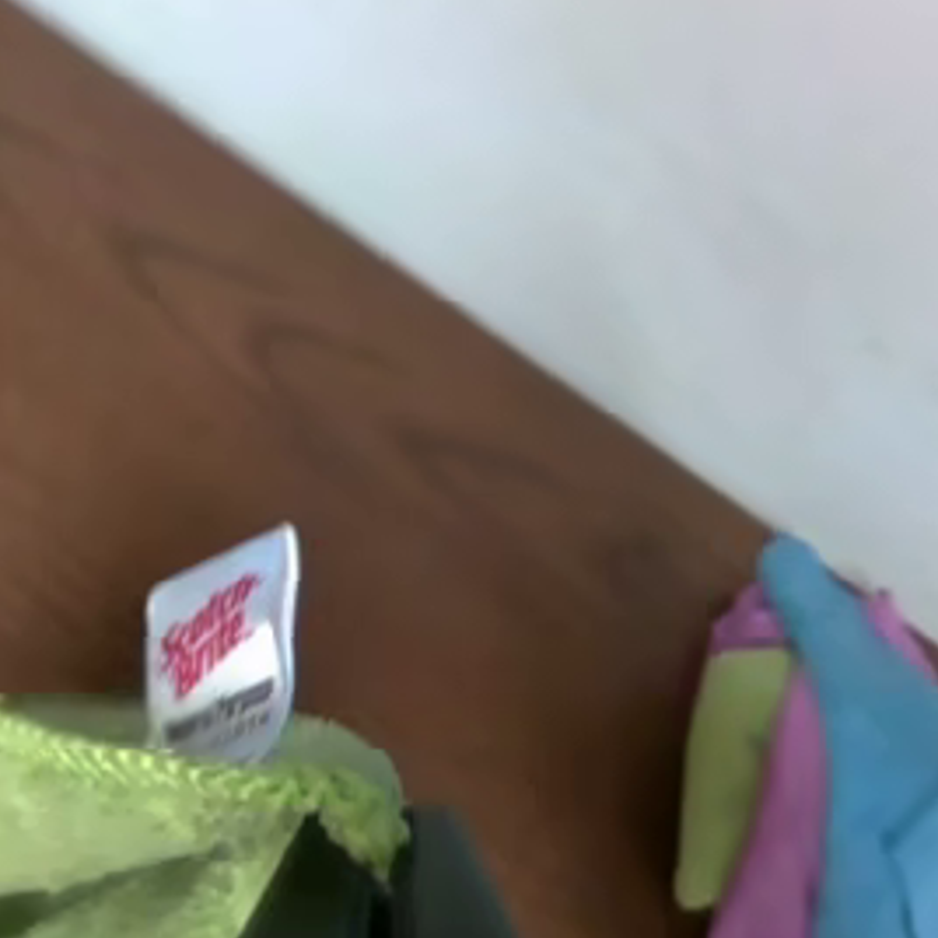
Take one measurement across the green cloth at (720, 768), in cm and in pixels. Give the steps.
Physical size ≈ 14.0 cm
Opposite edges: (684, 908), (752, 651)
Apparent size = √((752 − 684)² + (908 − 651)²) = 266 px
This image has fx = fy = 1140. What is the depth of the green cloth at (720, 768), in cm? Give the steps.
Distance = focal length × physical size / apparent size = 1140 × 14.0 / 266 = 60.0 cm
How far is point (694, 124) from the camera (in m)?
0.584
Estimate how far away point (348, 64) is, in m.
0.647
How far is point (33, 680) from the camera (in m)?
0.522
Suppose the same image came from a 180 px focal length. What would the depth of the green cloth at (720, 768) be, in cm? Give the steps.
Distance = focal length × physical size / apparent size = 180 × 14.0 / 266 = 9.5 cm
